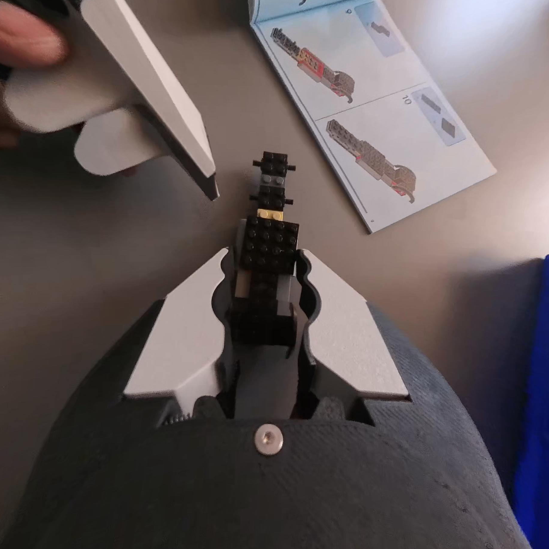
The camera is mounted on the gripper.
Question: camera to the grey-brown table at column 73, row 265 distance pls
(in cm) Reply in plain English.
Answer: Maybe 14.3 centimetres.

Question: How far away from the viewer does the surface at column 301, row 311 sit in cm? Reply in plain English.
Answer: 15.7 centimetres.

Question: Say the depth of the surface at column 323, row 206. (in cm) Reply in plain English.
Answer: I'd estimate 17.4 centimetres.

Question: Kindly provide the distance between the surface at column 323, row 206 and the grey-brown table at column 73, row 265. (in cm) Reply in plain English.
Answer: Looks like 16.4 centimetres.

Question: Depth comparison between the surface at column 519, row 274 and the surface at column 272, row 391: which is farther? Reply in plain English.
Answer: That's the surface at column 519, row 274.

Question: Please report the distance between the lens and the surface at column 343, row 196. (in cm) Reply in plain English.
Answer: 17.9 centimetres or so.

